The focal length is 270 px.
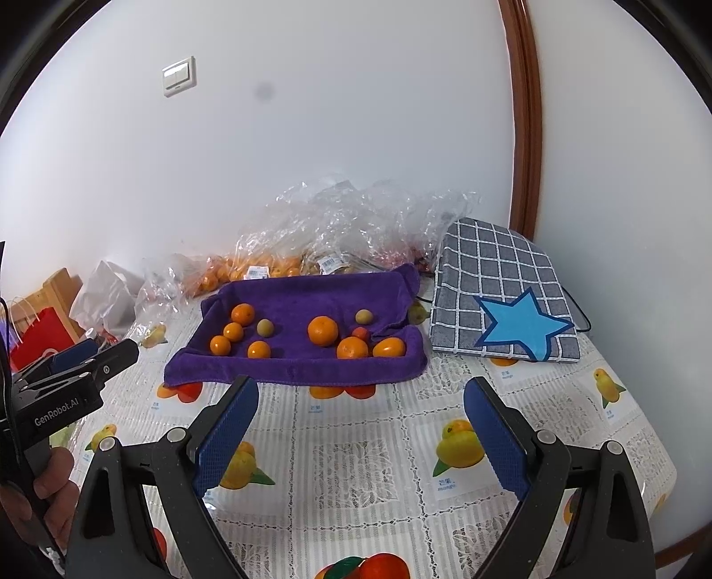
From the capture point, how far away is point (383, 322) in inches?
16.51

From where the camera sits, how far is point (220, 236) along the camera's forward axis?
606 millimetres

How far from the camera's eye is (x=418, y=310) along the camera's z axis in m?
0.45

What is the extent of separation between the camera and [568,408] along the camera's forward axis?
25.3cm

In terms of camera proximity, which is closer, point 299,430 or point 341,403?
point 299,430

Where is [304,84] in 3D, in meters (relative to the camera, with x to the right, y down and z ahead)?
(-0.123, -0.465, 0.440)

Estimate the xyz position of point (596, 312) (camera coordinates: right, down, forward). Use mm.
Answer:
(480, 19, 406)

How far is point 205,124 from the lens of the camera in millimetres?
452

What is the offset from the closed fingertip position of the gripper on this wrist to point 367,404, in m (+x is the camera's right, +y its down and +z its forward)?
(0.006, 0.083, 0.180)

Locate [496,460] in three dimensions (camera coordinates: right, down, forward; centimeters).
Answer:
(4.7, 5.4, 7.5)

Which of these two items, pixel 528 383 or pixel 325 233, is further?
pixel 325 233

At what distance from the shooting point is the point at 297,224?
56.4 centimetres

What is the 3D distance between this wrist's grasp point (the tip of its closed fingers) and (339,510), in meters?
0.17

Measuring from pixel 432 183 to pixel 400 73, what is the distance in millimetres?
277

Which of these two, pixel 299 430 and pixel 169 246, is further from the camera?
pixel 169 246

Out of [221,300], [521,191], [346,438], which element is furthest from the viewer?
[521,191]

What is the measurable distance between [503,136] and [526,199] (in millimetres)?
171

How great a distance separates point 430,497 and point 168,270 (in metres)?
0.60

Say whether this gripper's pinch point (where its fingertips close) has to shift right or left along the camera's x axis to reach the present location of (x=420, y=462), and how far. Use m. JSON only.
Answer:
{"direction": "right", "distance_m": 0.058}

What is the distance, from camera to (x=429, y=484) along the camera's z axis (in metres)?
0.22

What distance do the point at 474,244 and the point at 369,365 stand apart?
0.33m

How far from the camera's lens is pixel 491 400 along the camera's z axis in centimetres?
9.0

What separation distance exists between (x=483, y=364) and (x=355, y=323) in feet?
0.66

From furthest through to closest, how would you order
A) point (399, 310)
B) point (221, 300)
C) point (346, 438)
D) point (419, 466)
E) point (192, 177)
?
point (192, 177), point (221, 300), point (399, 310), point (346, 438), point (419, 466)

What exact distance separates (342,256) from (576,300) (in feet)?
1.70

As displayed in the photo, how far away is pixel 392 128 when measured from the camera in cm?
51.2

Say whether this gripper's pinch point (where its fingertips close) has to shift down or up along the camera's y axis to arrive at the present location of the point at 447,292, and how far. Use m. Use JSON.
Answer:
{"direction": "up", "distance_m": 0.053}
